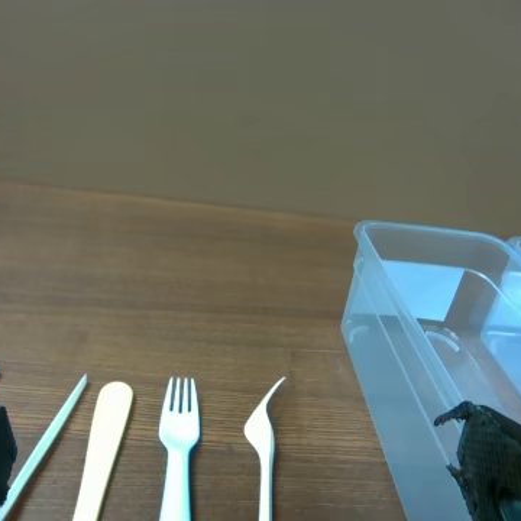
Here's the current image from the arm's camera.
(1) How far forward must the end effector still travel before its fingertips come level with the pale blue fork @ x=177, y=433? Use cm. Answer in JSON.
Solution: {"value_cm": 15}
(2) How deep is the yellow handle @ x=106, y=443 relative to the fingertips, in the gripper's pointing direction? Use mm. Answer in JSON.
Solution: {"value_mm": 136}
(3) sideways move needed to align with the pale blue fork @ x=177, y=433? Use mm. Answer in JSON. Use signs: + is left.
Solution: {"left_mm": 39}
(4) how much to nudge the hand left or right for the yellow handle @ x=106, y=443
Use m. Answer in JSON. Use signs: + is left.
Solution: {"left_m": 0.08}
